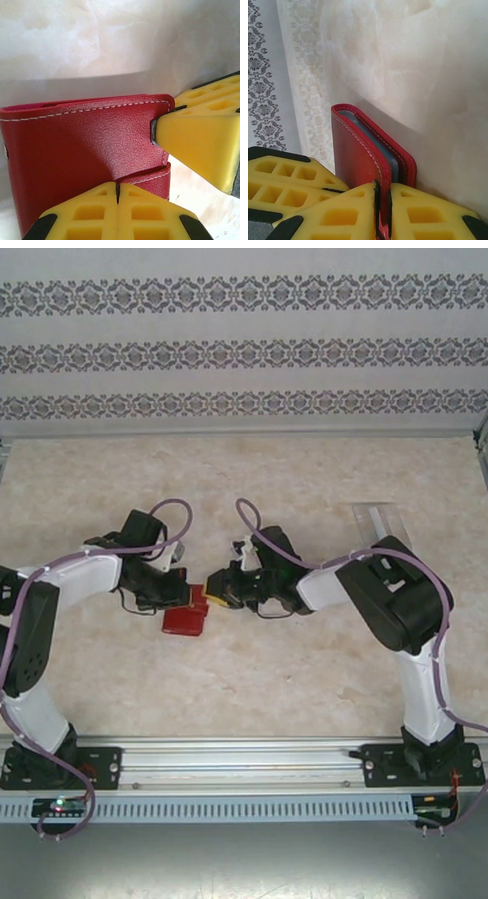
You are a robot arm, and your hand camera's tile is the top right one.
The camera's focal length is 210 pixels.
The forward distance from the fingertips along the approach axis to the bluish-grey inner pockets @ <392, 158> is 7 mm.
